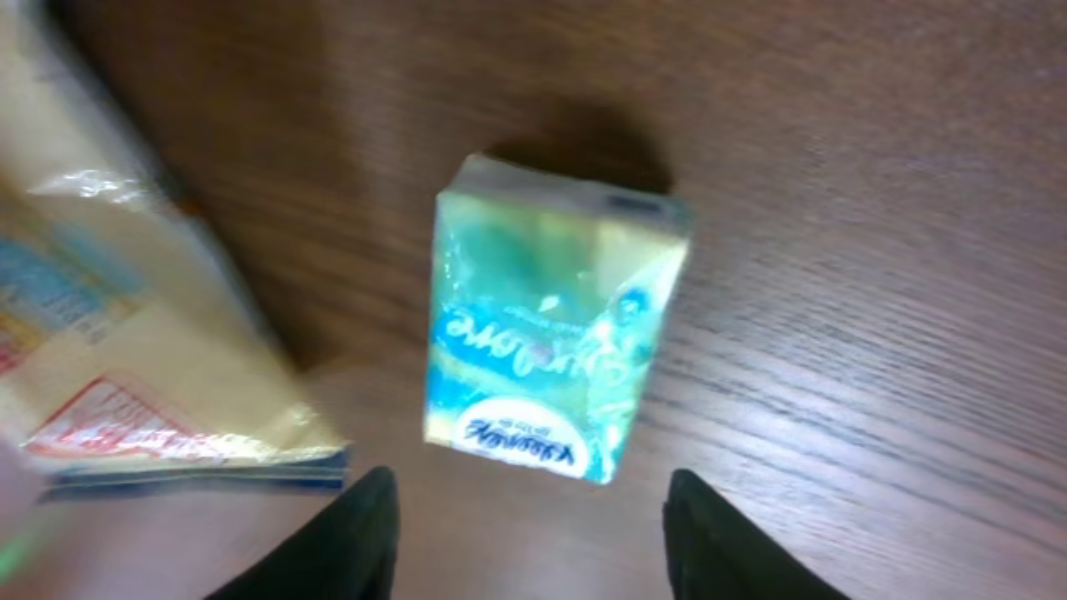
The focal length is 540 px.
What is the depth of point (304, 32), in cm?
12.5
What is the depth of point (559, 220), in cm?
10.8
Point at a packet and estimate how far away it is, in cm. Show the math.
Location: (561, 249)
Opposite edges: (431, 295), (656, 345)
Span in pixels = √((656 − 431)² + (345 − 295)²) = 230 px
Actual span ≈ 5.1 cm
Distance = focal length × actual span / span in pixels = 540 × 5.1 / 230 = 12.0 cm
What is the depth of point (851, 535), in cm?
17.4
